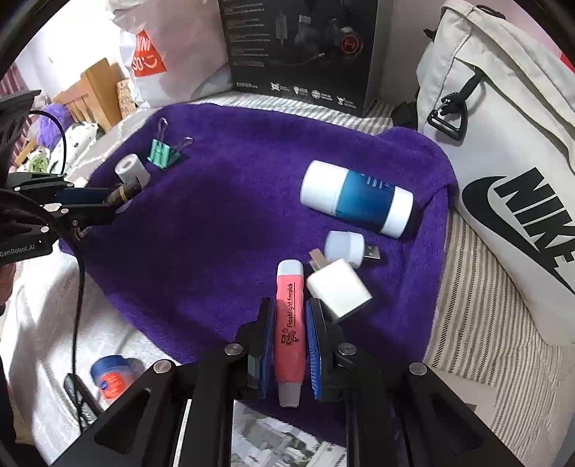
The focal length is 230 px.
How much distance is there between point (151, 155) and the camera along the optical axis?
0.223 meters

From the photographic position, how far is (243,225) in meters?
0.173

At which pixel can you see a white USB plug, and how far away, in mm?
[338,291], 117 mm

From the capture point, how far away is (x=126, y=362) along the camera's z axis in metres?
0.115

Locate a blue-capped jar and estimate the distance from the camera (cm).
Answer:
(111, 375), 9.9 cm

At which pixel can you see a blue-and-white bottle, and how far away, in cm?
(355, 199), 14.4 cm

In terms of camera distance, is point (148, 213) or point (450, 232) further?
point (148, 213)

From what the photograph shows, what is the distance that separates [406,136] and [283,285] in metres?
0.166

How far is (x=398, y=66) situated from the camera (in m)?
0.232

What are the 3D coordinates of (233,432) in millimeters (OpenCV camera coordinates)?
(-34, 122, 100)

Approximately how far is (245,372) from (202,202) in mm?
152

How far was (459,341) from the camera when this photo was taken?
0.389 feet

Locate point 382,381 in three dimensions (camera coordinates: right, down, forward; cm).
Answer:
(2.9, 4.5, 5.6)

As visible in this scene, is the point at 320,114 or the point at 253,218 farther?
the point at 320,114

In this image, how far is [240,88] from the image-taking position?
30.9 centimetres

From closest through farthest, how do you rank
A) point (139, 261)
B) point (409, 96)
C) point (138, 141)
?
point (139, 261)
point (138, 141)
point (409, 96)

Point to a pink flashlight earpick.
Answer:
(289, 329)

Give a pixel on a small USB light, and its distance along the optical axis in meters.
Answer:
(342, 248), 0.136 meters

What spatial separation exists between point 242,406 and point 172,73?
1.309 feet

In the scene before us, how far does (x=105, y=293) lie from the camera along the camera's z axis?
0.375 ft

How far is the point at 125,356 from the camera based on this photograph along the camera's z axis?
0.409ft

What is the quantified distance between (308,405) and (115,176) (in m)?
0.286
